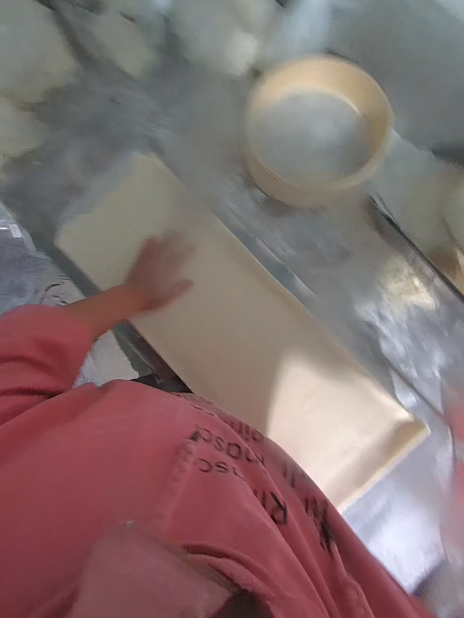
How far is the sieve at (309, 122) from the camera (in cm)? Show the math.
Opposite edges: (317, 54), (316, 207)
True span: about 34.9 cm
Span in pixels = sqrt((317 - 316)^2 + (207 - 54)^2) = 153 px
Focal length: about 260 px
Distance = focal length * true span / span in pixels = 260 * 34.9 / 153 = 59.3 cm
